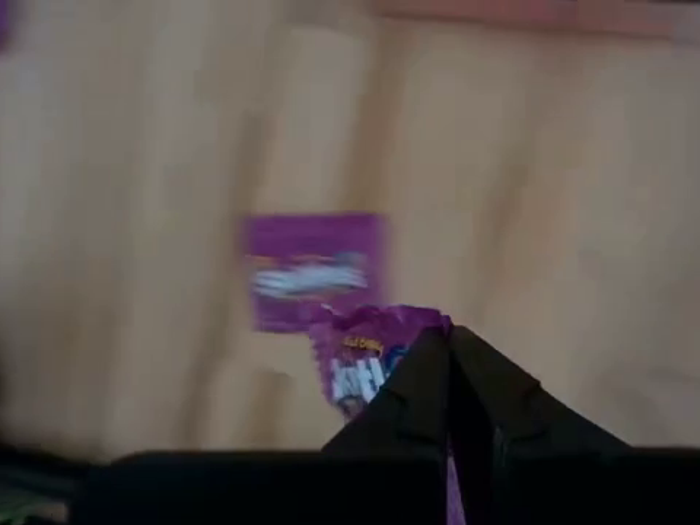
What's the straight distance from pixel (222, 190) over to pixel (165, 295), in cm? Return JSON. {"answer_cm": 7.7}
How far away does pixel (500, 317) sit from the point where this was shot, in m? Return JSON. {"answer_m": 0.280}
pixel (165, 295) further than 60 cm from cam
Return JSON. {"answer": false}
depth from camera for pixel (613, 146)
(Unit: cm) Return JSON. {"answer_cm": 25.1}
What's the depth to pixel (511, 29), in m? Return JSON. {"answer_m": 0.246}
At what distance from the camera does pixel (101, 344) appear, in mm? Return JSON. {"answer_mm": 318}
